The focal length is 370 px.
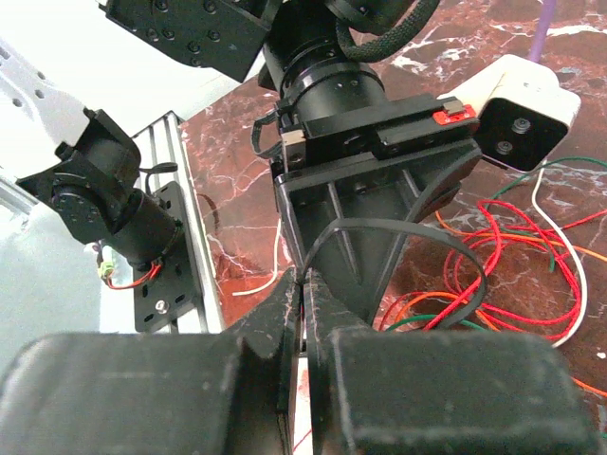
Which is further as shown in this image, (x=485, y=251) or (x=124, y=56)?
(x=124, y=56)

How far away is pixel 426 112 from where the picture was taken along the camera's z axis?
170 millimetres

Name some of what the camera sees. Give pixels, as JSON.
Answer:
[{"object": "zip tie", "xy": [398, 225]}]

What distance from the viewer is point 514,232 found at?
9.88 inches

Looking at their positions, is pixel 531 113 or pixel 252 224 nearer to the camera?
pixel 531 113

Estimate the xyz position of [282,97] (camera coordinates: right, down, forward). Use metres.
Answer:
(-0.014, -0.080, 0.224)

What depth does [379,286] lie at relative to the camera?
0.162 m

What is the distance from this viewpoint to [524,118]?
0.191 meters

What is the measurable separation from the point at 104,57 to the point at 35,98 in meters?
0.350

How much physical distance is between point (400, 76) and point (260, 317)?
1.275 feet

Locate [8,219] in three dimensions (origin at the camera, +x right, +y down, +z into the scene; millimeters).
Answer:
(-510, -18, 631)

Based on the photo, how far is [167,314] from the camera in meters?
0.330

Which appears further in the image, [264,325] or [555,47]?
[555,47]

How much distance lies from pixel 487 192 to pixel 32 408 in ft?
0.973

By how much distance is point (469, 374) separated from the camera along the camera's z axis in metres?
0.034

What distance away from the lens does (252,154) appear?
44.2 centimetres

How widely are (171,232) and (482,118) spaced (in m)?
0.300

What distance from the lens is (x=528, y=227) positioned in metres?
0.248
